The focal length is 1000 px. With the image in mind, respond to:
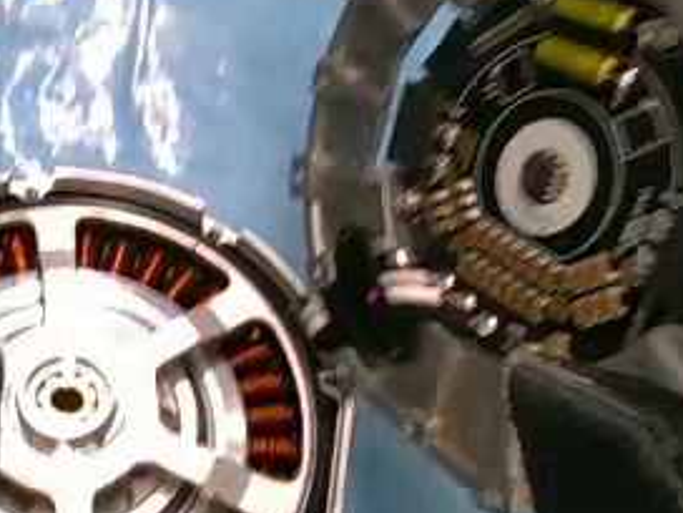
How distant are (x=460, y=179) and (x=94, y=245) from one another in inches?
2.60

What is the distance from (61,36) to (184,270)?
9.7 cm

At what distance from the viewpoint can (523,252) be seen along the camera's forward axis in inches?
5.94

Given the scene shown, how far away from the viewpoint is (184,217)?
18.4cm

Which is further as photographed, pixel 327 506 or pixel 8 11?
pixel 8 11

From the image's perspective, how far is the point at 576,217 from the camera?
14.5 cm

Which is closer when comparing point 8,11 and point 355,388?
point 355,388

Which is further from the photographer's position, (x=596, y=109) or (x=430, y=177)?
(x=430, y=177)

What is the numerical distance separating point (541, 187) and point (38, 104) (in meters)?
0.134

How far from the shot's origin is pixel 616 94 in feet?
0.457

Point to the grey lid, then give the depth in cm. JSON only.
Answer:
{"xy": [608, 147], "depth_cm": 14.1}

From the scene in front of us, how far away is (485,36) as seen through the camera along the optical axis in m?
0.152

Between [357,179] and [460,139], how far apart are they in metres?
0.019

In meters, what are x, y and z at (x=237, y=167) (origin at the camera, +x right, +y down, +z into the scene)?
(-0.025, -0.021, 0.238)

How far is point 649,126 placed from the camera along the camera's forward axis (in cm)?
13.7

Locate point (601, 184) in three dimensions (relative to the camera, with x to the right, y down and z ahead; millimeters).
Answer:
(34, -9, 142)

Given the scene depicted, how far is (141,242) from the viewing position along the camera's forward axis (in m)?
0.181

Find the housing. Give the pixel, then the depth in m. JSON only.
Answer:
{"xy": [61, 451], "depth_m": 0.158}

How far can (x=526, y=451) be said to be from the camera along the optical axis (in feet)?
0.345
